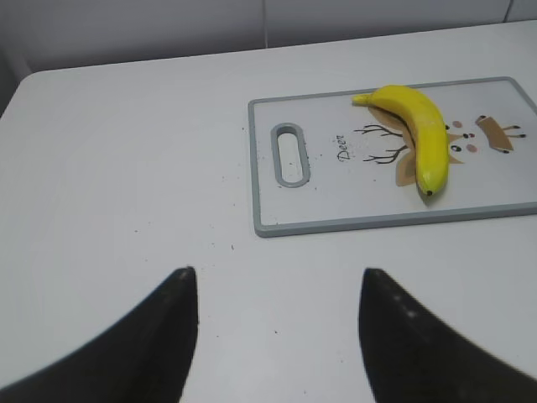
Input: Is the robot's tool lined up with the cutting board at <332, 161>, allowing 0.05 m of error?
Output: Nope.
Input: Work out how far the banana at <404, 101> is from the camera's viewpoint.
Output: Around 0.499 m.
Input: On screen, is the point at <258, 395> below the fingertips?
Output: Yep.
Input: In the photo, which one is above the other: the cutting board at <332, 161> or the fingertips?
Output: The cutting board at <332, 161>.
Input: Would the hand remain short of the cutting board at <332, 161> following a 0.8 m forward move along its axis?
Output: Nope.
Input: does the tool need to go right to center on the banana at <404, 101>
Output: Yep.
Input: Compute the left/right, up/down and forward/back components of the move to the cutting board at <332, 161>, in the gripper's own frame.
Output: 0.069 m to the right / 0.068 m down / 0.360 m forward.
